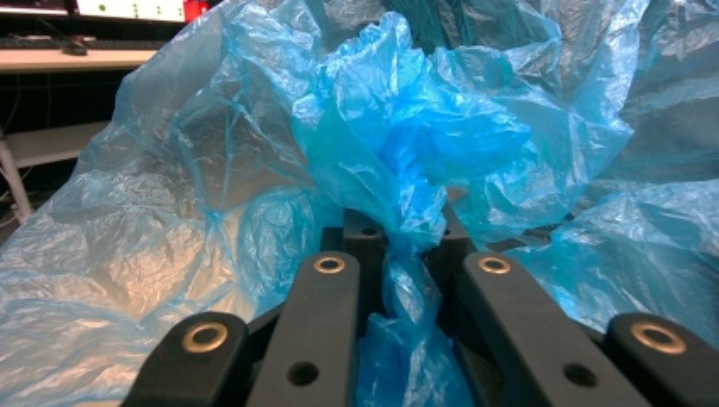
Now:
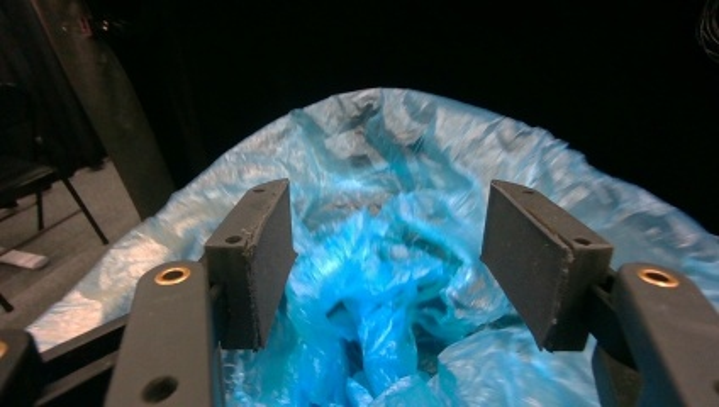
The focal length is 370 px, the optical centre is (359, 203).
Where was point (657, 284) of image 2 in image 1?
on the gripper
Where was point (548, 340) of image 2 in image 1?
on the gripper
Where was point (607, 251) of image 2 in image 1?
on the gripper
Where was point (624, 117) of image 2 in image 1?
out of view
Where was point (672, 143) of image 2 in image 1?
out of view
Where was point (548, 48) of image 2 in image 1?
out of view
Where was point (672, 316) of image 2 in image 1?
on the gripper
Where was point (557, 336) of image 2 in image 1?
on the gripper
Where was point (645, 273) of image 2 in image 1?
on the gripper
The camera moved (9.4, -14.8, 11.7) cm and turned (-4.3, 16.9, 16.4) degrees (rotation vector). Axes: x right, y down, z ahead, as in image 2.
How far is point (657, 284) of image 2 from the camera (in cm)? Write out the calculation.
Same point in image 1: it moves with the camera, so can't triangulate
Depth ≈ 6.5 cm
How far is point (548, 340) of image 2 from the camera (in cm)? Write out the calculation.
Same point in image 1: it moves with the camera, so can't triangulate
Depth ≈ 8.0 cm
